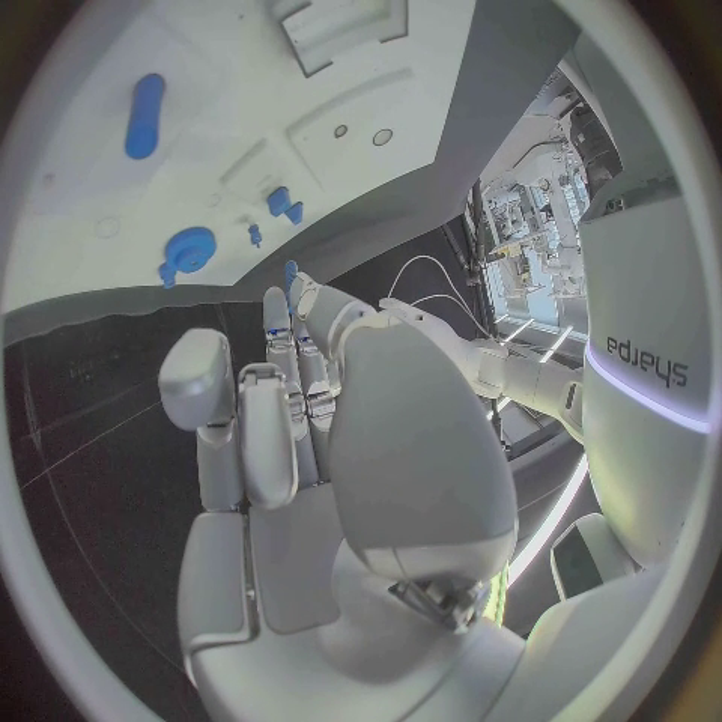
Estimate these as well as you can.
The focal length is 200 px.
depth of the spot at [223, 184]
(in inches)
About 5.4 inches
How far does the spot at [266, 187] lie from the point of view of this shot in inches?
About 6.7 inches
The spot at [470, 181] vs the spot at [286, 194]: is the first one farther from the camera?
Yes
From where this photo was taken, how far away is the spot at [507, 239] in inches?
About 95.3 inches
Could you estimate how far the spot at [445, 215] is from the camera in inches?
About 20.8 inches
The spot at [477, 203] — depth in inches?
About 21.1 inches
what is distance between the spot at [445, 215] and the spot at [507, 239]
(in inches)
About 120.3 inches
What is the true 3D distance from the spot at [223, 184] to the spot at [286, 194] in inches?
About 2.6 inches
